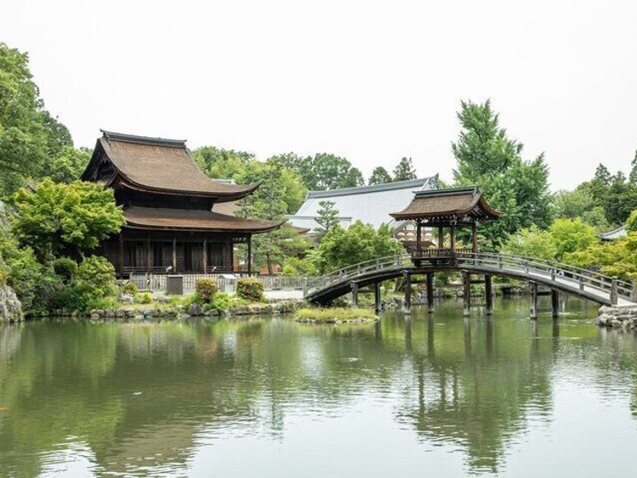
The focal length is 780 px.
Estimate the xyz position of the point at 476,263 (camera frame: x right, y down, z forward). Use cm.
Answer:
(778, 121, 3816)

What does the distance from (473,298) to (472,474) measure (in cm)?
4458

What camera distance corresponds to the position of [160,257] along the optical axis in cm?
4827

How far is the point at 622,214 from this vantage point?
67.6 meters

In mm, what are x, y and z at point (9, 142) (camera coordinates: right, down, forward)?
(-17892, -5588, 45270)

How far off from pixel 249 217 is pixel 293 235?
3.78 metres

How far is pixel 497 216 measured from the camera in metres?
40.0

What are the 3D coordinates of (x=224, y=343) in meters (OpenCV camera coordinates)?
(-3.29, 3.68, 27.31)

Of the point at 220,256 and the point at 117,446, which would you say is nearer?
the point at 117,446

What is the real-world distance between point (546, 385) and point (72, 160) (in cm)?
4622

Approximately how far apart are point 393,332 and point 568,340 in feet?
24.0

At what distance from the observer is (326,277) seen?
143ft

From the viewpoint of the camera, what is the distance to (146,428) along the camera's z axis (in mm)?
14295

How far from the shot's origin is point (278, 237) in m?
56.2

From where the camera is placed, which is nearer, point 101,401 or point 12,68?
point 101,401

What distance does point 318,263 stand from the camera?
4847 cm

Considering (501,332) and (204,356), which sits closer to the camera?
(204,356)

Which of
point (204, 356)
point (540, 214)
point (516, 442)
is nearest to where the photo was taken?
point (516, 442)

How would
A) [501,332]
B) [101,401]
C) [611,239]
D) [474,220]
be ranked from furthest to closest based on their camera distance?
[611,239] → [474,220] → [501,332] → [101,401]

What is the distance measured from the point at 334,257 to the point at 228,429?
32815mm

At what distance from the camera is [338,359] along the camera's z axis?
23.0 metres

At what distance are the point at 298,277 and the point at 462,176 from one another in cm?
2123

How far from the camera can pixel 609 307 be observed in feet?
102
